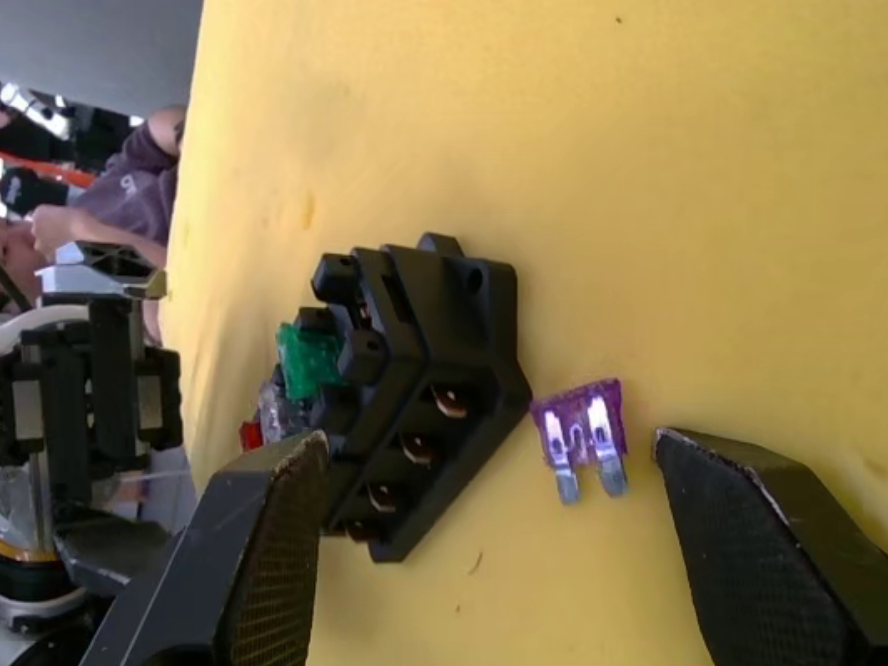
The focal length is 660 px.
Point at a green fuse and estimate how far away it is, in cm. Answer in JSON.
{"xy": [307, 354], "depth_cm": 14.0}
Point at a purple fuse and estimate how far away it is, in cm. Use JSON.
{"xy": [578, 421], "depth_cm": 11.0}
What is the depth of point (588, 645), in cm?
10.8
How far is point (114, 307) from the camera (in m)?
0.22
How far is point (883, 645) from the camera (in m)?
0.06
